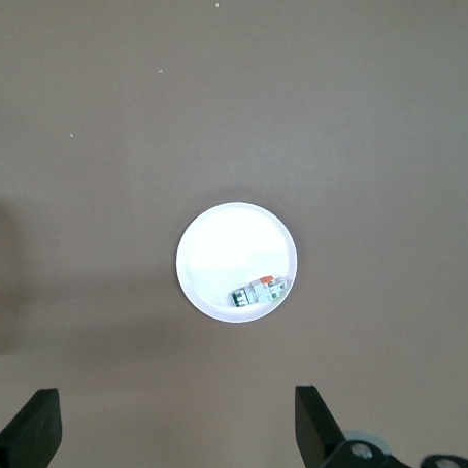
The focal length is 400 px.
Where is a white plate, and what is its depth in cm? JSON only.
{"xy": [237, 242], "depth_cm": 61.9}
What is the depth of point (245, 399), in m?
0.649
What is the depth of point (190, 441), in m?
0.658
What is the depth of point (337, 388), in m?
0.645
